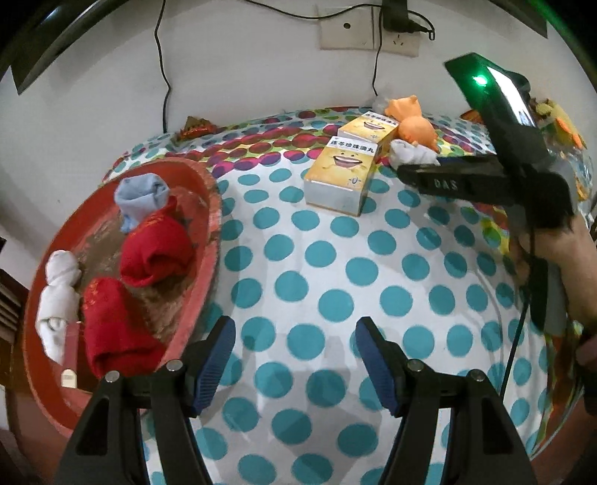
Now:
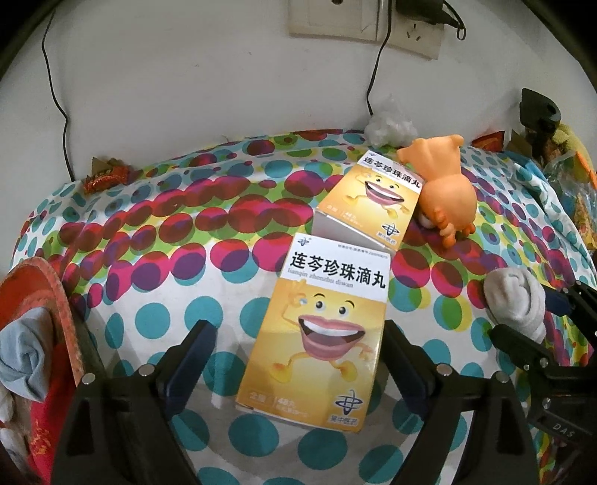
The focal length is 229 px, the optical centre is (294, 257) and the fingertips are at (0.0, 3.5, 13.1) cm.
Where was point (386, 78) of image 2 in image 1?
[385, 73]
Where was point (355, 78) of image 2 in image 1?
[364, 73]
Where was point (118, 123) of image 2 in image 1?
[211, 96]
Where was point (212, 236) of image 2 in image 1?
[283, 148]
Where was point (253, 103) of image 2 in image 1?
[301, 89]
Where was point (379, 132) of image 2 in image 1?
[380, 105]
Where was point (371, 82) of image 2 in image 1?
[374, 75]
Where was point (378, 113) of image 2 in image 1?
[380, 94]
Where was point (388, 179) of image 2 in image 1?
[378, 121]
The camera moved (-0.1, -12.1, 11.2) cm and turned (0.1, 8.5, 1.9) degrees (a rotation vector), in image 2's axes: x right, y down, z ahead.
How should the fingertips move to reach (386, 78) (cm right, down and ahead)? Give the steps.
Match in image 1: (385, 73)
Lens distortion: too large to triangulate
Depth ≈ 17.7 cm
Right of the camera ≈ 10.0 cm
Down from the camera ≈ -19.4 cm
From the fingertips = (right, down, depth) − fingertips = (10.0, -19.4, 17.7) − (0.0, 3.5, 13.1) = (10.0, -22.9, 4.6) cm
Between the fingers? no
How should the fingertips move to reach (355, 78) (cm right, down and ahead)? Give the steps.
Match in image 1: (364, 73)
Lens distortion: too large to triangulate
Depth ≈ 17.7 cm
Right of the camera ≈ 6.3 cm
Down from the camera ≈ -18.5 cm
From the fingertips = (right, down, depth) − fingertips = (6.3, -18.5, 17.7) − (0.0, 3.5, 13.1) = (6.3, -22.0, 4.6) cm
Between the fingers? no
